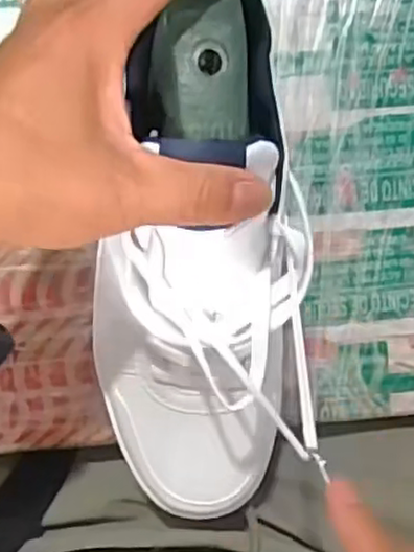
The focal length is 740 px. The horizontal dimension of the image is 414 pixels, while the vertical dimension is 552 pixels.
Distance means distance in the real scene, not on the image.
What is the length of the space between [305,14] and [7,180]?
24.4 cm

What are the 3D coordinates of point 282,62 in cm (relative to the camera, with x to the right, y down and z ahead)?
(4.4, -12.3, 44.5)

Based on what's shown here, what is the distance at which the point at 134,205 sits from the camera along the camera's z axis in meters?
0.30

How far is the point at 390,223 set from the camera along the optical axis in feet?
1.47

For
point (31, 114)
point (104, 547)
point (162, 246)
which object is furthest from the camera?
point (104, 547)

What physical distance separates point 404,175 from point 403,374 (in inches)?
4.74

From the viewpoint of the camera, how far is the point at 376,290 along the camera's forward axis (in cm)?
44.8

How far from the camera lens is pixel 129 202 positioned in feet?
0.97

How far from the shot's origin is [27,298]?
443 mm

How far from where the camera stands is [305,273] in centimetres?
34.3

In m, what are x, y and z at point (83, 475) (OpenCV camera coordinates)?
(-0.078, 0.125, 0.451)

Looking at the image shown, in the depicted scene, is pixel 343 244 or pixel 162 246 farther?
pixel 343 244

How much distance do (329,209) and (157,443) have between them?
0.569 feet

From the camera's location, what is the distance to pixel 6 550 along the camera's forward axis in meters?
0.40

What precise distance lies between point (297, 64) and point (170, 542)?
0.29 m

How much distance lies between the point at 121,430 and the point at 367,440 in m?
0.16

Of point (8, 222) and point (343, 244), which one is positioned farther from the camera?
point (343, 244)

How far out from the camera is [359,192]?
448 millimetres

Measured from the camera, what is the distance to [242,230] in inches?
13.62

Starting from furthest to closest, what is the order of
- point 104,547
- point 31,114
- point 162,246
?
1. point 104,547
2. point 162,246
3. point 31,114

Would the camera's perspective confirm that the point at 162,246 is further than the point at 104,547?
No

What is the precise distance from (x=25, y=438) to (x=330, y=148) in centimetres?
25.2

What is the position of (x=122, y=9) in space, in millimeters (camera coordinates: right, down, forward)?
(-32, -101, 298)
